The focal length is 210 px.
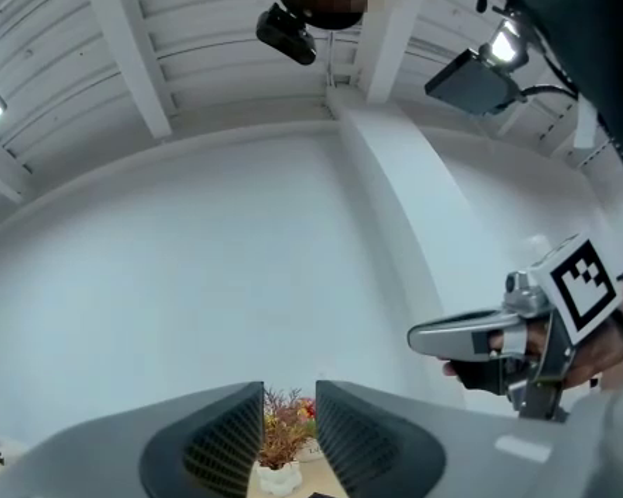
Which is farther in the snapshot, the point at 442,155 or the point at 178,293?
the point at 442,155

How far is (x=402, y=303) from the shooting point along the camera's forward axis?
1.130m

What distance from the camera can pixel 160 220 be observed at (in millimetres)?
1141

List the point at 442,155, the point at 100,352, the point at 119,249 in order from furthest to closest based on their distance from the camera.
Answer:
the point at 442,155
the point at 119,249
the point at 100,352

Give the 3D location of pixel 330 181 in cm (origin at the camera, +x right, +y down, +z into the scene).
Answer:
(13.0, -45.7, 143.4)

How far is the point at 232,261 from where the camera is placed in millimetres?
1089

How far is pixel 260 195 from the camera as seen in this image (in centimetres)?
130.2

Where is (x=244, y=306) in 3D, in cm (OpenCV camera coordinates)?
(-33.4, 28.5, 99.5)

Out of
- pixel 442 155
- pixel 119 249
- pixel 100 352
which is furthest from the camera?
pixel 442 155

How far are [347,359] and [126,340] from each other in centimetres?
118.1

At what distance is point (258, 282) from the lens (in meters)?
1.059

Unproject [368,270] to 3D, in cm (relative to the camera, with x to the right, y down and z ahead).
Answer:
(32.3, 11.5, 118.5)

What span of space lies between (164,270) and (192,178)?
26.20 inches

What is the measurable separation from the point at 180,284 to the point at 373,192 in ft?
4.176

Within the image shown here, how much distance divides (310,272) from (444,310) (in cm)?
68.3

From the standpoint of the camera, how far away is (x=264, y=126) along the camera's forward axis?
4.897 ft

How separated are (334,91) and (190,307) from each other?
1.937m

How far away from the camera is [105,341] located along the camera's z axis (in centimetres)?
78.3

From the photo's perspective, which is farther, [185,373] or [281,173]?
[281,173]

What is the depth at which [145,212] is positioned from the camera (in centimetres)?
115.4

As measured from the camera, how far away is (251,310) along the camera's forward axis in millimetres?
991

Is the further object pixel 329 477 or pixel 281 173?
pixel 281 173

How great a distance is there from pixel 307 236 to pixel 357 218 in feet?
1.138
